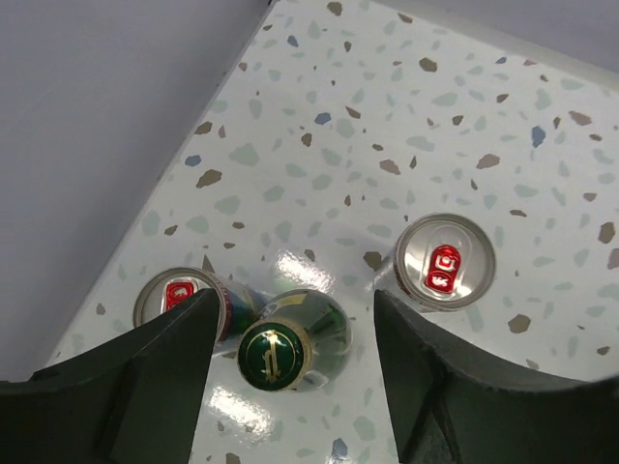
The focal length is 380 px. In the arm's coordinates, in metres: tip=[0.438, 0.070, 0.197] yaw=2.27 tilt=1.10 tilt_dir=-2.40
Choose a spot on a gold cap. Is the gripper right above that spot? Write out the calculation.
Gold cap: at (274, 355)
Going straight down, the gripper lands at: (306, 305)
Gap right in the image ≈ -0.007 m
Gap up in the image ≈ -0.021 m
Image right, in the arm's axes = (cos(yaw), sin(yaw)) = (cos(2.27), sin(2.27)) = (-0.644, 0.765)
Image up, in the arm's axes = (-sin(yaw), cos(yaw)) = (-0.765, -0.644)
Move = gap right * image right + gap up * image up = -0.007 * (-0.644, 0.765) + (-0.021) * (-0.765, -0.644) = (0.021, 0.008) m
Target = tip + move = (0.438, 0.070) + (0.021, 0.008) = (0.459, 0.078) m
Length of the move = sqrt(0.021^2 + 0.008^2) = 0.022 m
Lined up (within 0.02 m)? 0.022 >= 0.02, so no
